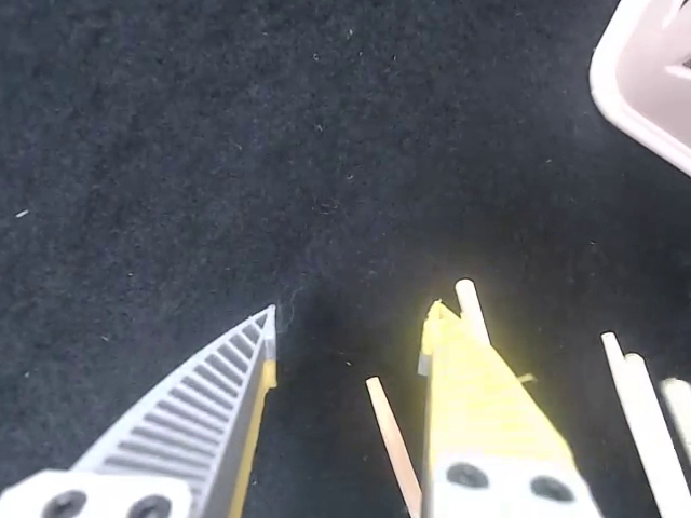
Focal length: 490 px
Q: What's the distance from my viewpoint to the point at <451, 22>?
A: 0.158 m
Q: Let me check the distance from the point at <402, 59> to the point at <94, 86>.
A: 0.093 m
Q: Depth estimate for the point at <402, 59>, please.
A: 0.155 m
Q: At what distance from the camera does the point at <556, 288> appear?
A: 0.159 m
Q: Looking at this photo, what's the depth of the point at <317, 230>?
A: 0.149 m
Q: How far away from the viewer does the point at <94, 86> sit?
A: 0.143 m
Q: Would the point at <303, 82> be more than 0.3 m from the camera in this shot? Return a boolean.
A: False
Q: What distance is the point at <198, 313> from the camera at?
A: 0.144 m
